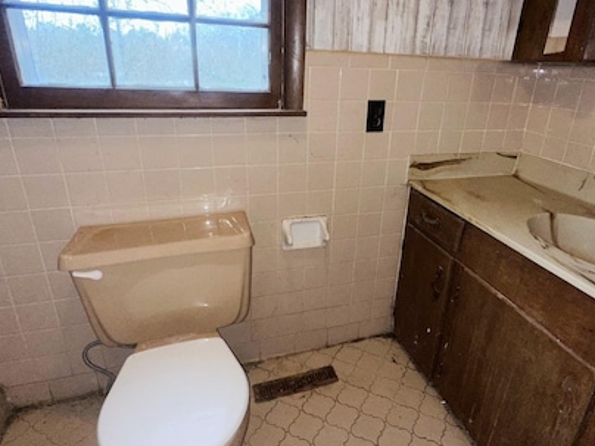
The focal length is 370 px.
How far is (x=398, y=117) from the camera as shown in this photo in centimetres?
149

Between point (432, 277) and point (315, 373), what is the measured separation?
2.30 feet

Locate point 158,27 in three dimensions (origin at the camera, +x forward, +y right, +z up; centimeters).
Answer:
(121, -44, 63)

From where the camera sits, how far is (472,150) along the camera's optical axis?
1.62 meters

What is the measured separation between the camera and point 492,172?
168cm

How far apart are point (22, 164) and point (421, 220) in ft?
4.71

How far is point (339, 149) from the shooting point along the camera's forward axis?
148 centimetres

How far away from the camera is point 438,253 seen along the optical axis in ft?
4.72

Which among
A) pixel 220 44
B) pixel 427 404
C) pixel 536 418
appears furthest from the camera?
pixel 427 404

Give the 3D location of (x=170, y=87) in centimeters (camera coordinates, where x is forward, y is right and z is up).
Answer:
(128, -42, 46)

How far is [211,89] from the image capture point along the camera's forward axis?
4.29 feet

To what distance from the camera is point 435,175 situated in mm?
1619

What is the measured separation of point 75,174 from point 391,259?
51.8 inches

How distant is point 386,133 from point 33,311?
4.89 feet

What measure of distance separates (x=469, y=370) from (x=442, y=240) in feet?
1.56

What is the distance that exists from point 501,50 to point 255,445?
1825 mm

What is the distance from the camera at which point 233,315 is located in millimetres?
1381

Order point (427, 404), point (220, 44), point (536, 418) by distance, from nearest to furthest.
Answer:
point (536, 418)
point (220, 44)
point (427, 404)

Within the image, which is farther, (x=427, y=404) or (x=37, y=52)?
(x=427, y=404)

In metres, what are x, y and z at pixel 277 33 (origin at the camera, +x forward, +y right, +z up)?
(1.28, -0.06, 0.66)

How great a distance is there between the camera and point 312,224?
158cm

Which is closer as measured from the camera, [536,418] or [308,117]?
[536,418]
